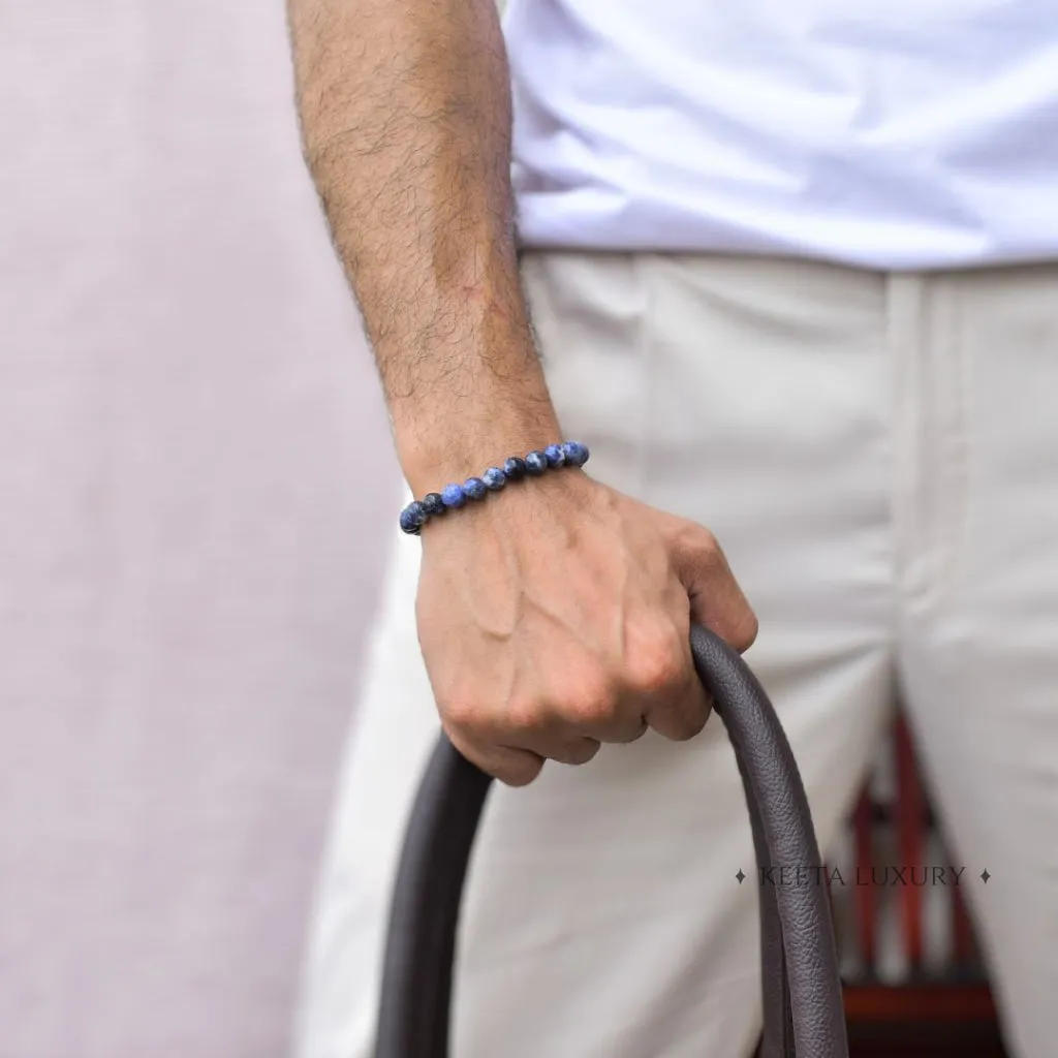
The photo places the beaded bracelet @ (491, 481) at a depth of 62.5 centimetres.
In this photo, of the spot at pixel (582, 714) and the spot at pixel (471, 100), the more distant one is the spot at pixel (471, 100).
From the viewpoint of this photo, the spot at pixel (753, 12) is 68.6 centimetres away.
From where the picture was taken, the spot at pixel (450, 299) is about 65.9 centimetres away.
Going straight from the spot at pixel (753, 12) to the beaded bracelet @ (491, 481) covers 20.9 centimetres.
